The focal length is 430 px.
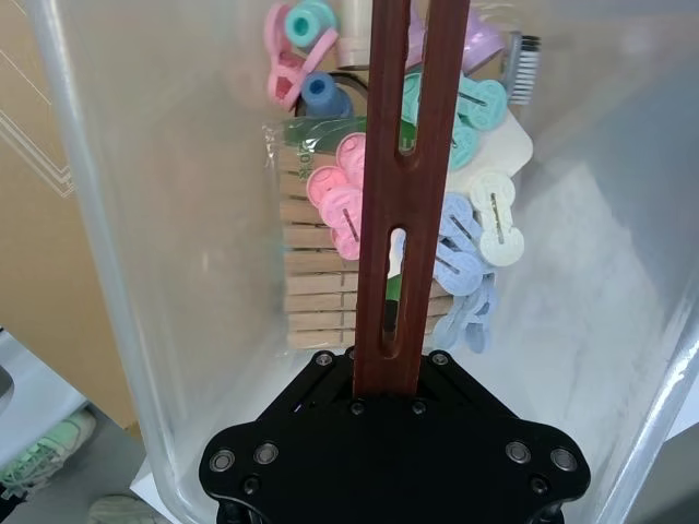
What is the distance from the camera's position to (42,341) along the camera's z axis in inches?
15.29

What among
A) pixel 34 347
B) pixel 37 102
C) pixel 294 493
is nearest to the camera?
pixel 294 493

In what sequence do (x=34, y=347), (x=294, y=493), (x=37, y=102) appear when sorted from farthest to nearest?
1. (x=34, y=347)
2. (x=37, y=102)
3. (x=294, y=493)

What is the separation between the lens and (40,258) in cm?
36.4

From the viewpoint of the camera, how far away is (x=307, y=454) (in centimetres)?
10.9

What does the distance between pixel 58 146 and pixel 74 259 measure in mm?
95

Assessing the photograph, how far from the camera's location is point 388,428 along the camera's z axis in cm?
11.7

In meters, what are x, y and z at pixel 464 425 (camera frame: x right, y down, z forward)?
(0.032, 0.044, 0.117)

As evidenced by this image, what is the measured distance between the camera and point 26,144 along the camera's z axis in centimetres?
32.9

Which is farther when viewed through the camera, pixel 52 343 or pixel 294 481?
pixel 52 343

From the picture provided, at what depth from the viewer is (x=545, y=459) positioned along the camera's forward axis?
0.107 m

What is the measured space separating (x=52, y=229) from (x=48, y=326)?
0.306ft

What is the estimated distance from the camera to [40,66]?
0.314 m

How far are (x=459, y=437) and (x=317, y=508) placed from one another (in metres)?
0.041

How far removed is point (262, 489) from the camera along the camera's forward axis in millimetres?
101

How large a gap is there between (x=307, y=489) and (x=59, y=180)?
1.153ft

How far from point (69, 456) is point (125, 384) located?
0.752 m

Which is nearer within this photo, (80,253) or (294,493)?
(294,493)

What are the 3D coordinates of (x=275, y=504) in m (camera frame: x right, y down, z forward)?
(-0.016, 0.056, 0.098)

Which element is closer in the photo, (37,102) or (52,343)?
(37,102)

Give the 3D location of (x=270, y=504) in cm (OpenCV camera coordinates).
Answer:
(-1.8, 5.6, 9.8)

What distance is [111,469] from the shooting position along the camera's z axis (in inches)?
39.80
